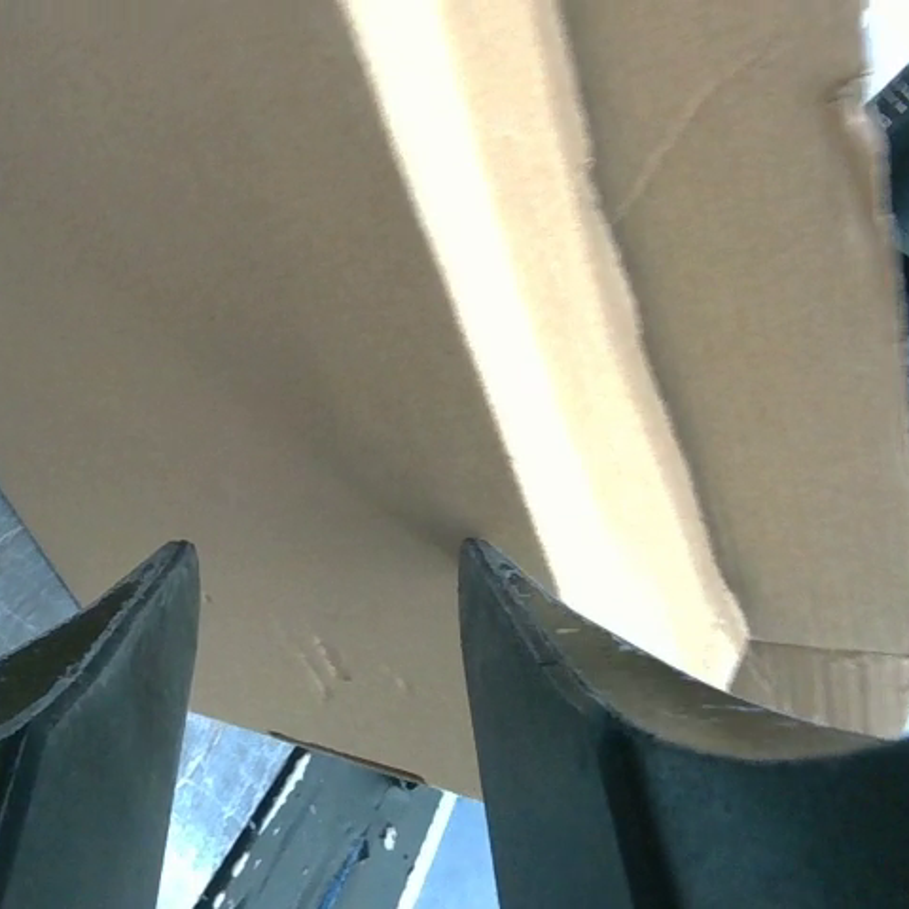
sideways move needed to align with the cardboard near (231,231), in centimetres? The lateral move that lines the hand up with the cardboard near (231,231) is 1.5 centimetres to the left.
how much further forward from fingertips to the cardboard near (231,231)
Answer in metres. Only counting the approach direction, the cardboard near (231,231) is forward of the fingertip plane by 0.033 metres.
